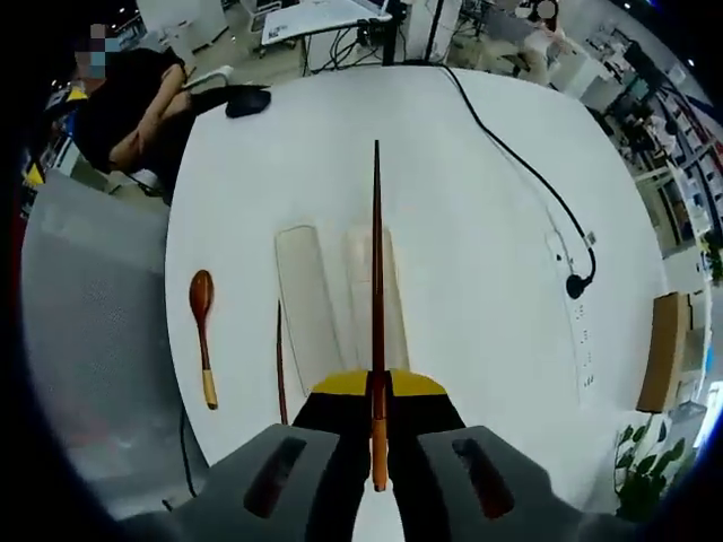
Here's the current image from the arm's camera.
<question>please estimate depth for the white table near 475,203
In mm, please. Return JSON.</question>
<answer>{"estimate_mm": 300}</answer>
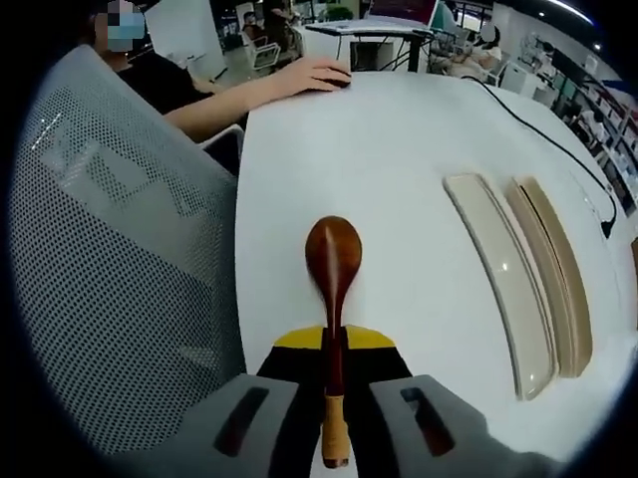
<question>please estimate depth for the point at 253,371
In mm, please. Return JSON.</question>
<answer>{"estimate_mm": 115}</answer>
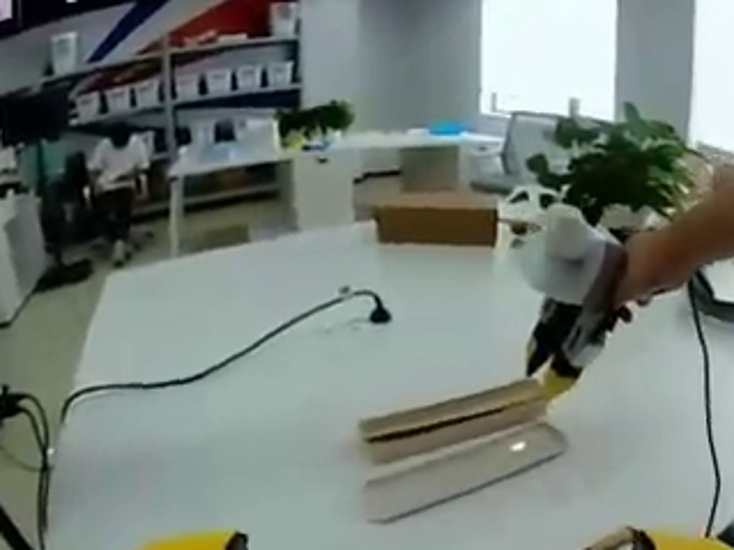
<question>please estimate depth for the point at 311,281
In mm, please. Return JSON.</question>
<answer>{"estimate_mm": 1009}</answer>
